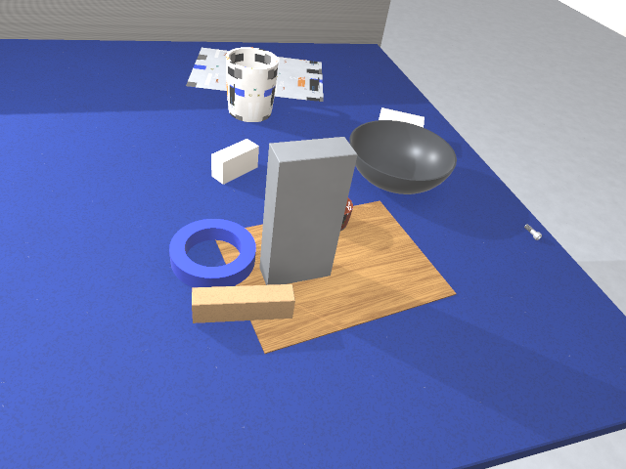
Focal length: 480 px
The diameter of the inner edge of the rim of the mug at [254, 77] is 8.9 cm.
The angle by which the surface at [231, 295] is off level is 0 degrees.
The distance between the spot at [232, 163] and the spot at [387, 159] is 29.6 cm.
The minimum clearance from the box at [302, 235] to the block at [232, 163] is 19.9 cm.
